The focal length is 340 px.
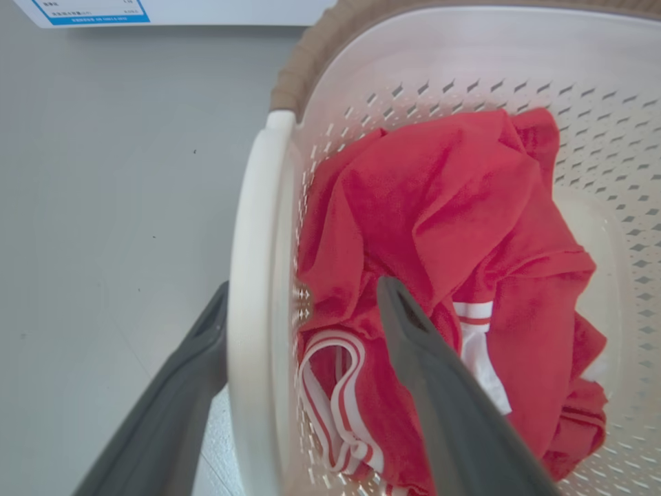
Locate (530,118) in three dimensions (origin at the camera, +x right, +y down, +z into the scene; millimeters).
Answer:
(113, -74, 195)

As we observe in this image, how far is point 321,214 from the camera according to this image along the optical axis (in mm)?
165

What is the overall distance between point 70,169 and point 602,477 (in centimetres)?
40.5

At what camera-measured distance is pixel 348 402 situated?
15.0 cm

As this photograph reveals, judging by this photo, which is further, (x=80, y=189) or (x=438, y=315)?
(x=80, y=189)

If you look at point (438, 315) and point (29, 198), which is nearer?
point (438, 315)

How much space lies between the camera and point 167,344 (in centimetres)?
22.6

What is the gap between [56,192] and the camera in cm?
23.0

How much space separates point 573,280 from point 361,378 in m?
0.120

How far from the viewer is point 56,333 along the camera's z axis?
0.216m

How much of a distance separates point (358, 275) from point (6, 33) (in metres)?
0.326

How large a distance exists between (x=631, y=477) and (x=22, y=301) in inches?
15.98

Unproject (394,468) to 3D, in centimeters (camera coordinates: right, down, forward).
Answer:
(2.9, 10.0, 14.8)

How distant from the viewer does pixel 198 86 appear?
26.0 centimetres

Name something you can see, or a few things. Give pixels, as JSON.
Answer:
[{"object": "blue-bordered label", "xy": [83, 10]}]

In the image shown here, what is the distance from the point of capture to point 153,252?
9.27 inches

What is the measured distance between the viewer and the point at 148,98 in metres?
0.252
